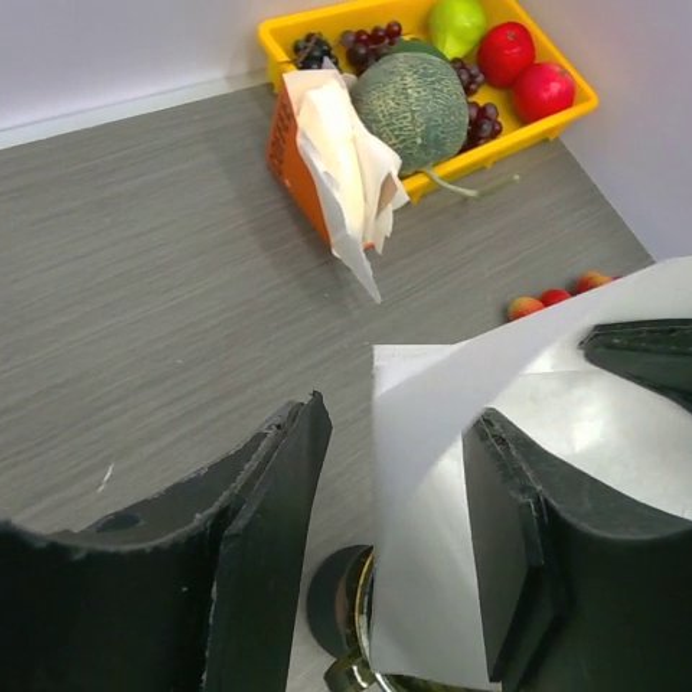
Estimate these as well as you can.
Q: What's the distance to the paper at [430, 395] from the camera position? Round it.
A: about 0.14 meters
